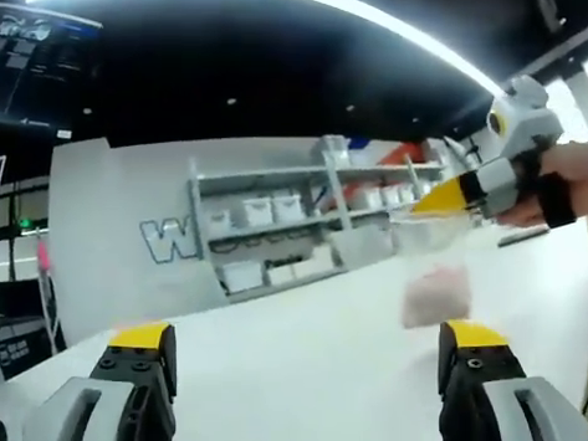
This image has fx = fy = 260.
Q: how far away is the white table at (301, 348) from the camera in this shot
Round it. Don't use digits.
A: thirty-four centimetres
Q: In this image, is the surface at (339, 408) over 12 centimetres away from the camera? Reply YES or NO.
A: YES
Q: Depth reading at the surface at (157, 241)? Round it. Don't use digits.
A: two hundred fifty centimetres
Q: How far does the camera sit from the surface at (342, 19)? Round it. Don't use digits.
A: one hundred ninety-three centimetres
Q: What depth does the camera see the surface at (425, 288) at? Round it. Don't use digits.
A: nineteen centimetres
